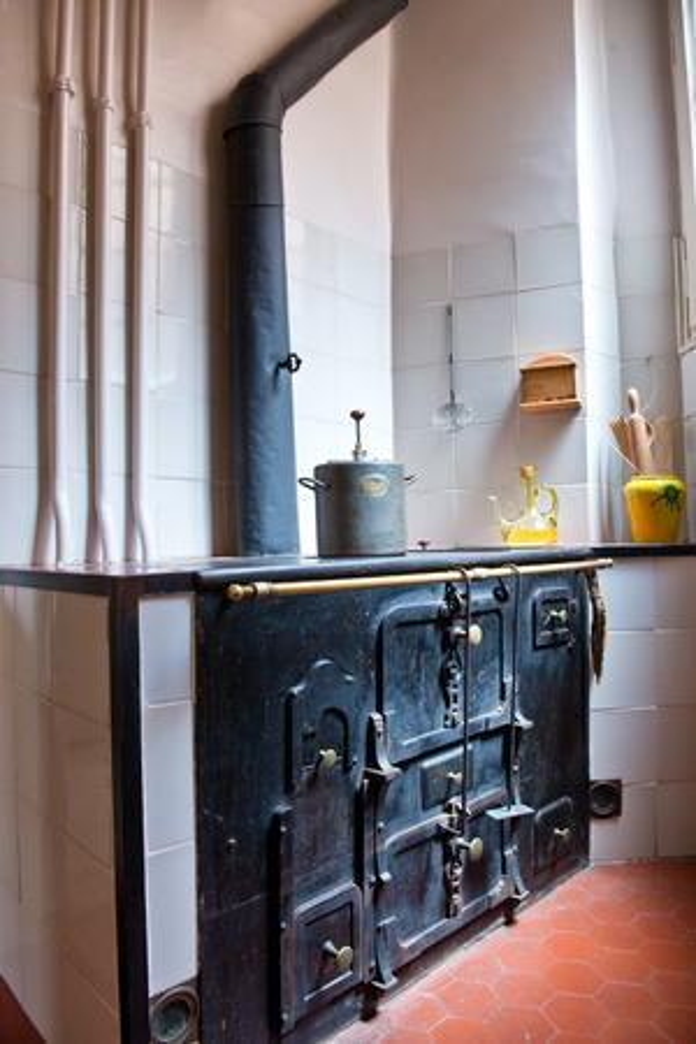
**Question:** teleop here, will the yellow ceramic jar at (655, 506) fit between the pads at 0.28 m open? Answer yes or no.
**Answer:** Yes.

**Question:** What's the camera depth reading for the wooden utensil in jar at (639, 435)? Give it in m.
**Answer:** Around 2.90 m.

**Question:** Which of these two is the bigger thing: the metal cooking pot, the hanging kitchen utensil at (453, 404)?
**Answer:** The hanging kitchen utensil.

